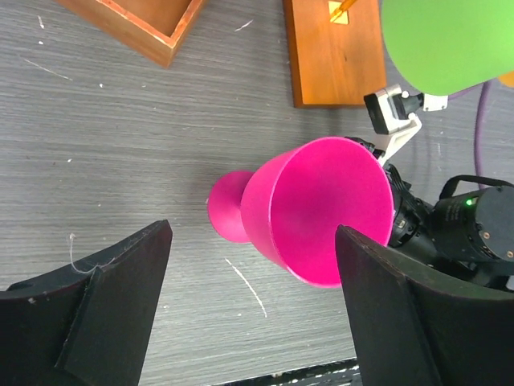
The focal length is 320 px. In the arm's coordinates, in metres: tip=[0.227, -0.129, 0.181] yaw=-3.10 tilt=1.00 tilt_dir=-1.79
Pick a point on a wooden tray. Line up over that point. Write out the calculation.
Wooden tray: pixel (136, 24)
Spot straight below the gripper: (188, 222)
Gap right in the picture: about -0.055 m
Gap up in the picture: about 0.158 m
Picture right, in the arm's axes = (cos(yaw), sin(yaw)) = (cos(-3.10), sin(-3.10)) = (-0.999, -0.042)
Picture up, in the arm's axes = (-sin(yaw), cos(yaw)) = (0.042, -0.999)
Move = gap right * picture right + gap up * picture up = -0.055 * (-0.999, -0.042) + 0.158 * (0.042, -0.999) = (0.062, -0.156) m
Goal = tip + move = (0.227, -0.129) + (0.062, -0.156) = (0.289, -0.285) m
Distance to move = sqrt(0.062^2 + (-0.156)^2) = 0.168 m
Already lined up (within 0.02 m)? 0.168 >= 0.02, so no
